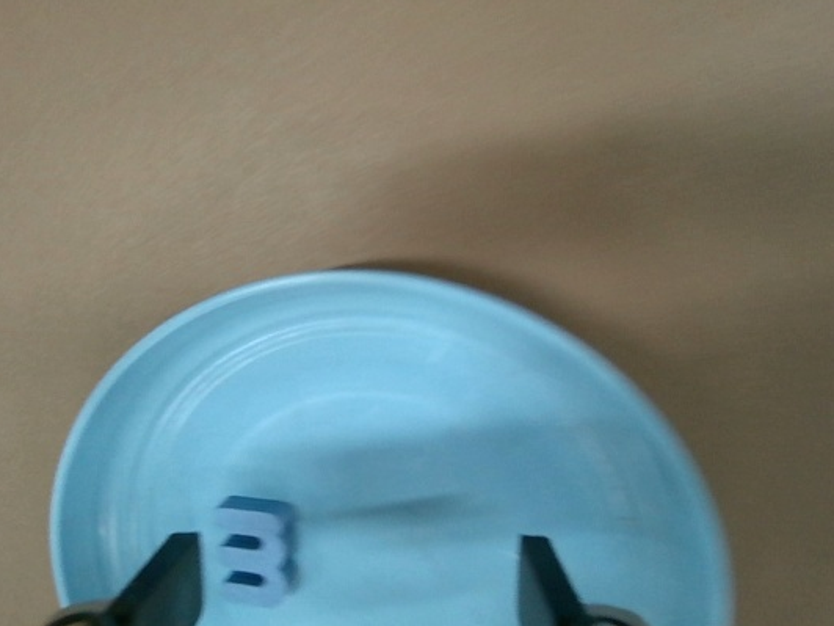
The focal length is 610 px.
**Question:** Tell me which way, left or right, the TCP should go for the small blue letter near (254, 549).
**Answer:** left

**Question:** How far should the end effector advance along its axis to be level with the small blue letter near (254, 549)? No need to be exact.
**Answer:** 3 cm

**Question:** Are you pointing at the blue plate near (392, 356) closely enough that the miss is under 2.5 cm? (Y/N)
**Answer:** N

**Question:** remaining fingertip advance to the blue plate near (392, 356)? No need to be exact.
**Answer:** 2 cm

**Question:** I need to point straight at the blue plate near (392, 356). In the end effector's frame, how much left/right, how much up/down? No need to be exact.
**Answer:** 1 cm to the right, 6 cm up

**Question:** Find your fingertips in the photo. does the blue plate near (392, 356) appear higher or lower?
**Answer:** higher

